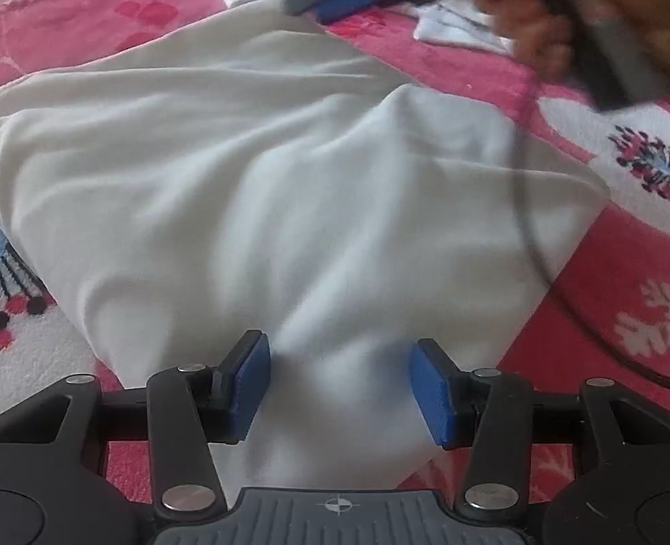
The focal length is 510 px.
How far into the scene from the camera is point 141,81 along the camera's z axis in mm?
243

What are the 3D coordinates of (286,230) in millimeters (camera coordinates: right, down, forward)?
(-18, -15, 186)

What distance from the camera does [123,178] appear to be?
0.189m

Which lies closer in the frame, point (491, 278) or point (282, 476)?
point (282, 476)

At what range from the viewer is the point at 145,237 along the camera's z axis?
17.3 cm

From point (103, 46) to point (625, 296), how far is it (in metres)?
0.429

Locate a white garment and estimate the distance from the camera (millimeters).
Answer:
(256, 189), 197 millimeters

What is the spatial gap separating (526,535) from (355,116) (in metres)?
0.220

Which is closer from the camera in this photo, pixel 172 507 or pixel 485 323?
pixel 172 507

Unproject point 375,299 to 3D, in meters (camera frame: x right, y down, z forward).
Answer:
(0.014, 0.009, 0.172)

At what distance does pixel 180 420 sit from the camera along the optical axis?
8.6cm

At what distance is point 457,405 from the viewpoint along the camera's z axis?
0.104 metres

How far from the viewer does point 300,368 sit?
16.1 cm

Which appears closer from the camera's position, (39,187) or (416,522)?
(416,522)

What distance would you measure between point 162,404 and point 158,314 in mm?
77

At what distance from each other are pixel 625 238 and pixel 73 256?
12.17 inches

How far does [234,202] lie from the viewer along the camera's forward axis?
7.56 inches

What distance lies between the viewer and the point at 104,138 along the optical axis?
0.201 m
